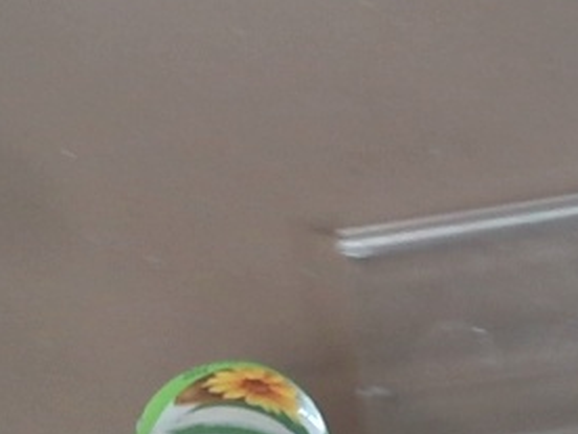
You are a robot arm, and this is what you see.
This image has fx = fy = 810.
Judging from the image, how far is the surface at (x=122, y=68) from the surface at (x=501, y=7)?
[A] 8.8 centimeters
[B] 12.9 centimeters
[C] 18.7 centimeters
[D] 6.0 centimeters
[C] 18.7 centimeters
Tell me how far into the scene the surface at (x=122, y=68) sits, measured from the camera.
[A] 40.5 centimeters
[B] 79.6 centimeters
[A] 40.5 centimeters
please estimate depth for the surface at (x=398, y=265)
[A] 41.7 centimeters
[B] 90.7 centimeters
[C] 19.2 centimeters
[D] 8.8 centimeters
[A] 41.7 centimeters
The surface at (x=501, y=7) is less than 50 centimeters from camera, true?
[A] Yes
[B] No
[A] Yes
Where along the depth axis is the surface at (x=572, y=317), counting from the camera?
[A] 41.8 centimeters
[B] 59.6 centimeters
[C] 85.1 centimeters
[A] 41.8 centimeters
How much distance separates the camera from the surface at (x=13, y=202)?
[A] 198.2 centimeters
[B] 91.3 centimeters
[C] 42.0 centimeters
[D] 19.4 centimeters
[C] 42.0 centimeters
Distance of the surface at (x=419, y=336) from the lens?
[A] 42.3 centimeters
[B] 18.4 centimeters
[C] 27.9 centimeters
[A] 42.3 centimeters
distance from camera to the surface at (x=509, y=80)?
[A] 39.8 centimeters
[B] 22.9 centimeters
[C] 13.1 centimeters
[A] 39.8 centimeters
